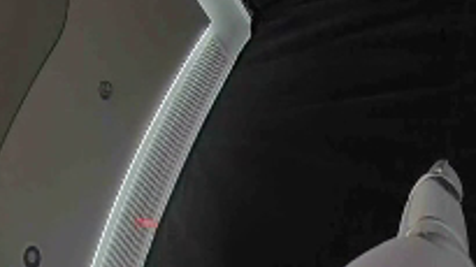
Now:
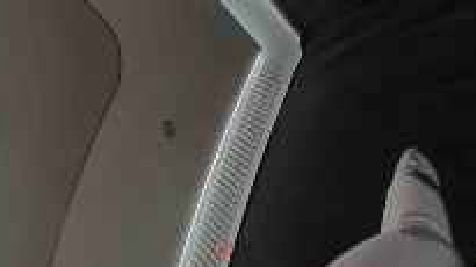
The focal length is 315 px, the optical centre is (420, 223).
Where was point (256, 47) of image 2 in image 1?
[205, 20]
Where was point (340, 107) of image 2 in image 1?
[279, 97]
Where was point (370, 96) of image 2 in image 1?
[310, 90]
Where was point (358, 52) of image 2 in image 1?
[305, 44]
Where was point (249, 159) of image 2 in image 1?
[184, 134]
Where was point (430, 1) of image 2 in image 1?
[382, 7]
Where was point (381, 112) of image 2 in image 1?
[319, 108]
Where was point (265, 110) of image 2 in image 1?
[206, 87]
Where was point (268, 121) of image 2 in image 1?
[207, 99]
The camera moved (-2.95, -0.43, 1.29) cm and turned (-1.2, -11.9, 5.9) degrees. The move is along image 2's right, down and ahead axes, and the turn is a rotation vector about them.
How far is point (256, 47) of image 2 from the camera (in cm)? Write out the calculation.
Same point in image 1: (205, 20)
Lens distortion: too large to triangulate
Depth ≈ 169.3 cm
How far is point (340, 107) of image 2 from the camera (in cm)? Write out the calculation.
Same point in image 1: (279, 97)
Lens distortion: too large to triangulate
Depth ≈ 128.6 cm
